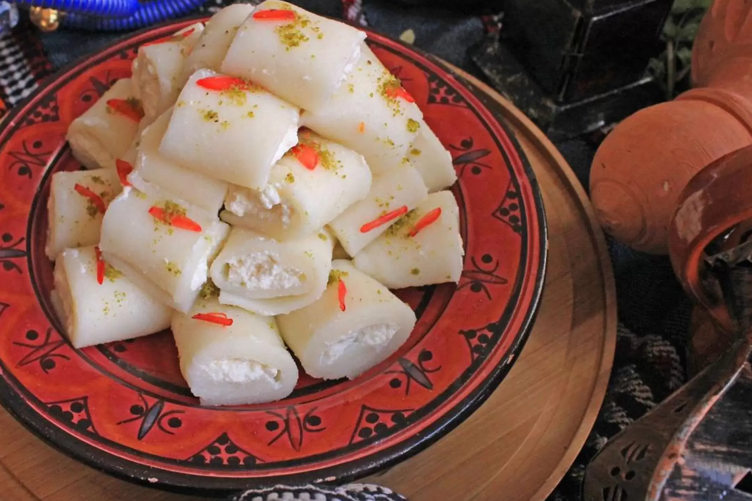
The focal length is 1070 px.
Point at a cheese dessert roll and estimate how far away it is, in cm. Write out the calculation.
Location: (301, 191)
Edges: (229, 223), (366, 162)
Apparent size = √((366 - 229)² + (223 - 162)²) = 150 px
True size ≈ 6.5 cm
Depth = focal length × true size / apparent size = 1070 × 6.5 / 150 = 46.4 cm
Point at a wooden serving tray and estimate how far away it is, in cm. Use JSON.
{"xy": [438, 475], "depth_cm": 46.0}
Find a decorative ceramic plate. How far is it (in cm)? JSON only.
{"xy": [143, 371], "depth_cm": 46.7}
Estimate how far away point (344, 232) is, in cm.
48.2
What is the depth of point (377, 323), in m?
0.462
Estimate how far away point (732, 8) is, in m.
0.490
